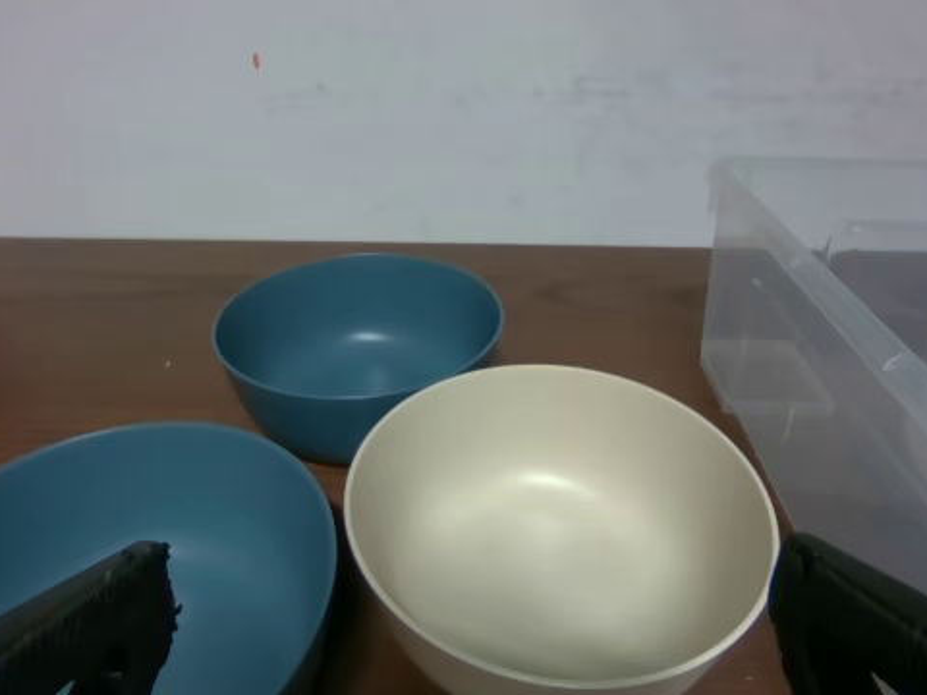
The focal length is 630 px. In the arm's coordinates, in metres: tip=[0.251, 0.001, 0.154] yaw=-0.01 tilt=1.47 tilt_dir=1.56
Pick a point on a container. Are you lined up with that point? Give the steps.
Container: pixel (887, 346)
Going straight down, the gripper lands: below the image
Offset right in the image ≈ 0.145 m
Offset up in the image ≈ 0.117 m
Image right, in the arm's axes = (cos(yaw), sin(yaw)) = (cos(-0.01), sin(-0.01)) = (1.000, -0.010)
Image up, in the arm's axes = (-sin(yaw), cos(yaw)) = (0.010, 1.000)
Move = offset right × image right + offset up × image up = 0.145 × (1.000, -0.010) + 0.117 × (0.010, 1.000) = (0.146, 0.116) m
New position = tip + move = (0.251, 0.001) + (0.146, 0.116) = (0.397, 0.117) m
Length of the move = √(0.146² + 0.116²) = 0.186 m
Lined up (within 0.02 m)? 0.186 ≥ 0.02, so no
